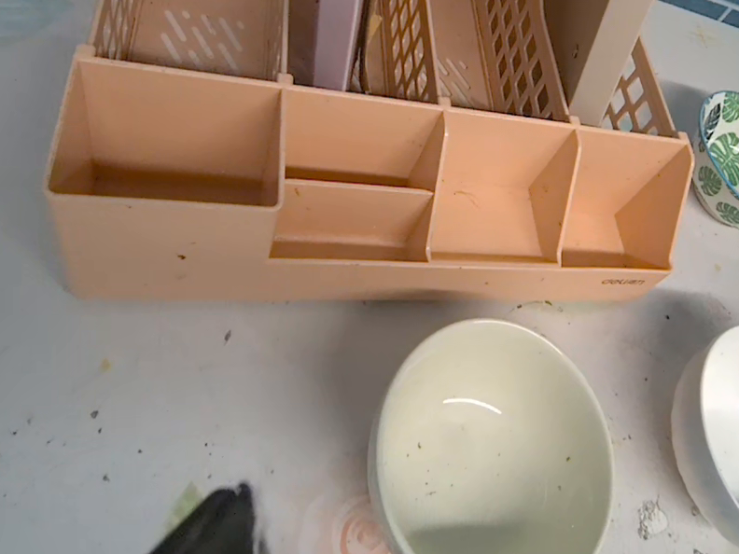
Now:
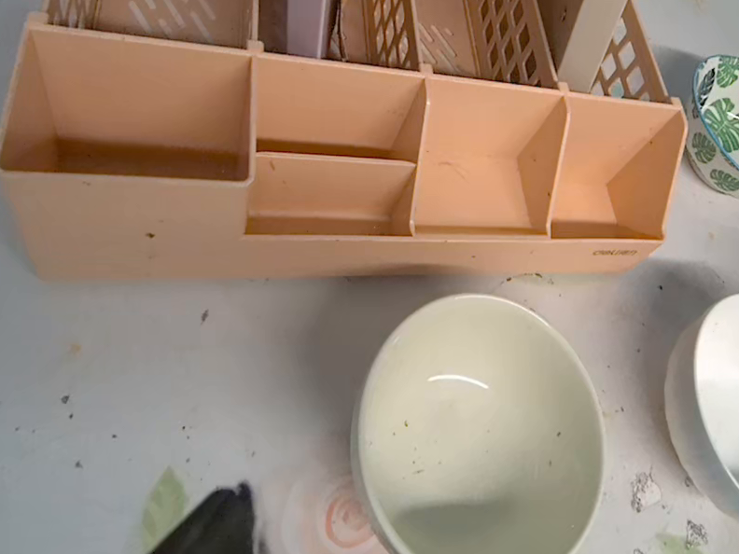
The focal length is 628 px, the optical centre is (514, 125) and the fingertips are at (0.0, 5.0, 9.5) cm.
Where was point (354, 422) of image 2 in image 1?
[371, 443]
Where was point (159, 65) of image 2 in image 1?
[195, 96]
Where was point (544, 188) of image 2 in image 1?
[555, 218]
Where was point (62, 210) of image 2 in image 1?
[102, 231]
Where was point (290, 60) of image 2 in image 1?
[317, 92]
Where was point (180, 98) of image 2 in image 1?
[213, 127]
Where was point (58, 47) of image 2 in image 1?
[102, 77]
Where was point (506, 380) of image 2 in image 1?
[517, 405]
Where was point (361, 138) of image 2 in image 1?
[381, 167]
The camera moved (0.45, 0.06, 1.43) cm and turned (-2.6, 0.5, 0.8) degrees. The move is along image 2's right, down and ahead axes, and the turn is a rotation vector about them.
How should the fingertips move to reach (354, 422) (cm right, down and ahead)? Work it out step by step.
In image 1: (371, 443)
Lens distortion: small
Corrected for the turn = (371, 443) rotated by (2.6, -0.5, -0.8) degrees = (373, 411)
Disparity in x = 373 − 354 = 19 px
Pixels from centre = 373 − 514 = -141 px
Depth = (focal length × move right − pixels from centre × move ahead) / disparity = (628 × 0.45 − (-141) × 1.43) / 19 = (282.6 − (-201.63)) / 19 = 484.23 / 19 = 25.5 cm
Right of the camera ≈ -6.5 cm
Down from the camera ≈ 11.2 cm
Offset = (right, down, depth) − fingertips = (-6.5, 11.2, 25.5) − (0.0, 5.0, 9.5) = (-6.5, 6.2, 16.0) cm
If I closed now, would that point be between the fingertips? no
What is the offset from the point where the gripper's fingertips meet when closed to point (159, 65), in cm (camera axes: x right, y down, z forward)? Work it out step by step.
In image 1: (195, 96)
Lens distortion: small
Corrected for the turn = (195, 96) rotated by (2.6, -0.5, -0.8) degrees = (187, 72)
Disparity in x = 187 − 159 = 28 px
Pixels from centre = 187 − 514 = -327 px
Depth = (focal length × move right − pixels from centre × move ahead) / disparity = (628 × 0.45 − (-327) × 1.43) / 28 = (282.6 − (-467.61)) / 28 = 750.21 / 28 = 26.8 cm
Right of the camera ≈ -15.1 cm
Down from the camera ≈ -2.4 cm
Offset = (right, down, depth) − fingertips = (-15.1, -2.4, 26.8) − (0.0, 5.0, 9.5) = (-15.1, -7.4, 17.3) cm
If I closed now, would that point be between the fingertips? no
